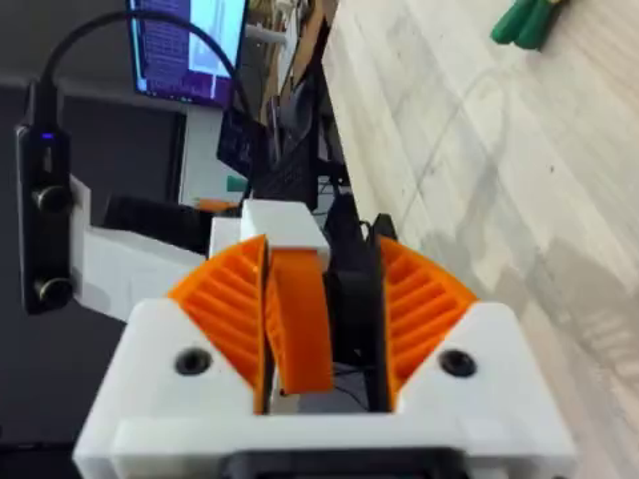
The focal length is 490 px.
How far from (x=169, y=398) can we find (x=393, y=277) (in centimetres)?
7.3

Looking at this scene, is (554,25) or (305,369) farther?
(554,25)

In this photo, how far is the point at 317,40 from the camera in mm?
1321

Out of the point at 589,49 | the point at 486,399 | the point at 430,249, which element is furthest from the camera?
the point at 430,249

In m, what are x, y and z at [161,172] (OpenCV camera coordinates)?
(-0.784, -0.335, 2.401)

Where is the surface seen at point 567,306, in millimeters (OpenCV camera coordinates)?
(140, 38, 278)

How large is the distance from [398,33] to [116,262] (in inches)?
15.20

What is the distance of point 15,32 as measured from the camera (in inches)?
87.80

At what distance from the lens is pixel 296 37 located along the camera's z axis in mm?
1555

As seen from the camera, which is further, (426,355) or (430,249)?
(430,249)

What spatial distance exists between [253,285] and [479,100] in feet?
0.974

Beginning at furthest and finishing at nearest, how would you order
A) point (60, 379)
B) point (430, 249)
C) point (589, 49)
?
1. point (60, 379)
2. point (430, 249)
3. point (589, 49)

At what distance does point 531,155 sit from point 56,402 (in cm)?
202.0

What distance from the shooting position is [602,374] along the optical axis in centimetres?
25.4

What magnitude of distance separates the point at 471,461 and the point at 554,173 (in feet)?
0.805

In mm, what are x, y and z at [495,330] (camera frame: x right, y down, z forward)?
(43, 22, 121)

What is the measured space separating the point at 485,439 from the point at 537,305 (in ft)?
0.760

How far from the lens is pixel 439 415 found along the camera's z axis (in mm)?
97

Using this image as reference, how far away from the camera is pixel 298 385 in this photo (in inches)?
6.13

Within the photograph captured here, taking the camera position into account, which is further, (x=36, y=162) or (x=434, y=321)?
(x=36, y=162)

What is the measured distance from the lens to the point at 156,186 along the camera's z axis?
2.368 m

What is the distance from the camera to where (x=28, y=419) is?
1792mm

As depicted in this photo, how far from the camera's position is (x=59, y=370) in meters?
1.893
